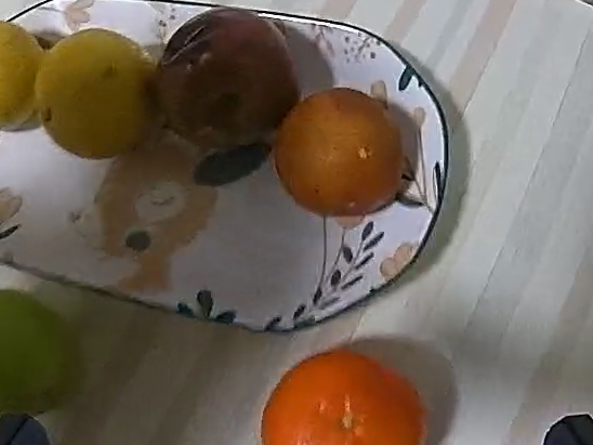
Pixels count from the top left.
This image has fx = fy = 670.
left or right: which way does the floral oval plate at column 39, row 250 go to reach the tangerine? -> right
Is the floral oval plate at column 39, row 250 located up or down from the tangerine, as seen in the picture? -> up
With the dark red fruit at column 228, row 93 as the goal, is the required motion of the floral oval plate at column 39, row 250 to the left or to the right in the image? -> right
